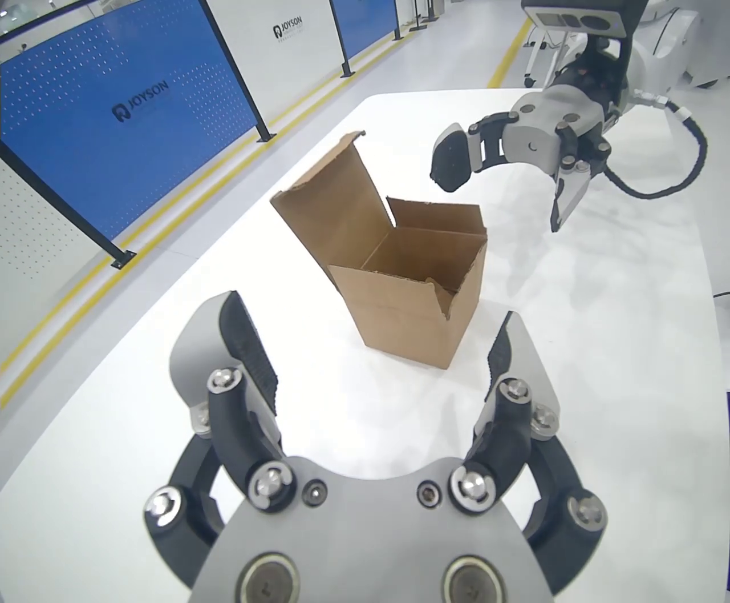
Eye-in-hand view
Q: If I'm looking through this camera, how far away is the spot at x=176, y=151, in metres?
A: About 1.710 metres from the camera.
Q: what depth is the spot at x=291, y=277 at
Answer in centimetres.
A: Roughly 34.3 centimetres.
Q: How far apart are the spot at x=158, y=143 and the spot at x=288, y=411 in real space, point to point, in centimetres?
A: Roughly 214.8 centimetres in a straight line.
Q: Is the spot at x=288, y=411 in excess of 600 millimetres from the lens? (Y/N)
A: N
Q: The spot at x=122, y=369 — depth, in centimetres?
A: The spot at x=122, y=369 sits about 31.3 centimetres away.
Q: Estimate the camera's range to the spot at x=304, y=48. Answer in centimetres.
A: The spot at x=304, y=48 sits about 229.3 centimetres away.
